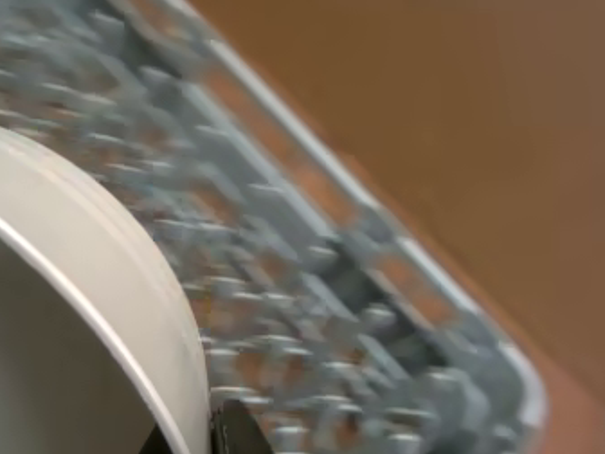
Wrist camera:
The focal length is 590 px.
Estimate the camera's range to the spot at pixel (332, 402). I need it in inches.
15.6in.
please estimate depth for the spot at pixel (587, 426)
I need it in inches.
22.3in.
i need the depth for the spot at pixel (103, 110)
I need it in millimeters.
414mm.
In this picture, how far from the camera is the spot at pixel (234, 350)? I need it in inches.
15.0in.
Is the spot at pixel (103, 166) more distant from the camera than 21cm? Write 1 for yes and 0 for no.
1
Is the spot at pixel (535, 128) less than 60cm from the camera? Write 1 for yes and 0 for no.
1
